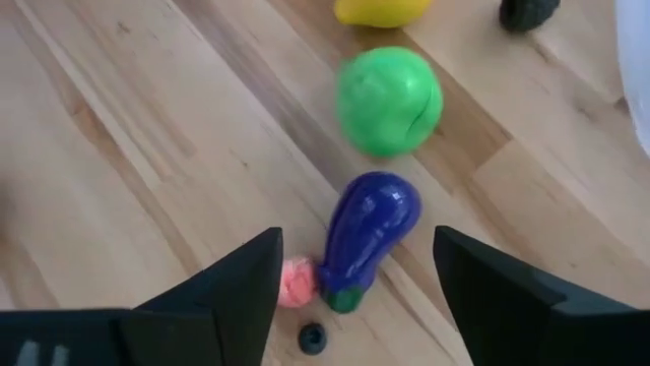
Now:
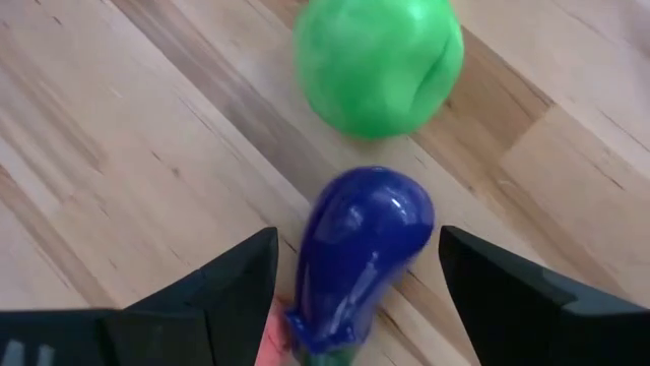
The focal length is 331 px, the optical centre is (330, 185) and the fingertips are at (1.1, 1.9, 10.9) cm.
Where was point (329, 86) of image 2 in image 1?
[354, 124]
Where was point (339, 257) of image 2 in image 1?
[355, 231]
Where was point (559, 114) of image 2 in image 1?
[516, 146]
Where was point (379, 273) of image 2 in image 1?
[379, 244]
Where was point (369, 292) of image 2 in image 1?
[373, 256]
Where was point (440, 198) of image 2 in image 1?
[427, 196]
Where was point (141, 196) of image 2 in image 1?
[219, 180]
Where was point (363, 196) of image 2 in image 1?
[374, 191]
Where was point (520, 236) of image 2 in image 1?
[481, 227]
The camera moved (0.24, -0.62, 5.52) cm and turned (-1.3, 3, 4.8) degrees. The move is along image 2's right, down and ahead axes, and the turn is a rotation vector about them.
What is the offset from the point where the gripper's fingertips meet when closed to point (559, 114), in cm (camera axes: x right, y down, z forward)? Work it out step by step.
In image 1: (516, 146)
Lens distortion: small
Corrected for the turn = (516, 146) rotated by (1.3, -3, -4.8) degrees = (490, 125)
Parallax in x = 490 − 559 = -69 px
Pixels from centre = 490 − 330 = 160 px
Depth = (focal length × move right − pixels from centre × move ahead) / parallax = (331 × 0.24 − 160 × 5.52) / (-69) = (79.44 − 883.2) / (-69) = -803.76 / (-69) = 11.6 cm
Right of the camera = (x − centre x) × depth / focal length = (559 − 330) × 11.6 / 331 = 8.0 cm
Down from the camera = (y − centre y) × depth / focal length = (114 − 185) × 11.6 / 331 = -2.5 cm
From the fingertips = (right, down, depth) − fingertips = (8.0, -2.5, 11.6) − (1.1, 1.9, 10.9) = (6.9, -4.4, 0.7) cm
Would the fingertips close on that exact spot? no
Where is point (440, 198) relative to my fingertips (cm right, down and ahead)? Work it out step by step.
In image 1: (427, 196)
Lens distortion: small
Corrected for the turn = (427, 196) rotated by (1.3, -3, -4.8) degrees = (409, 181)
Parallax in x = 409 − 440 = -31 px
Pixels from centre = 409 − 330 = 79 px
Depth = (focal length × move right − pixels from centre × move ahead) / parallax = (331 × 0.24 − 79 × 5.52) / (-31) = (79.44 − 436.08) / (-31) = -356.64 / (-31) = 11.5 cm
Right of the camera = (x − centre x) × depth / focal length = (440 − 330) × 11.5 / 331 = 3.8 cm
Down from the camera = (y − centre y) × depth / focal length = (198 − 185) × 11.5 / 331 = 0.5 cm
From the fingertips = (right, down, depth) − fingertips = (3.8, 0.5, 11.5) − (1.1, 1.9, 10.9) = (2.7, -1.4, 0.6) cm
Would the fingertips close on that exact spot? maybe
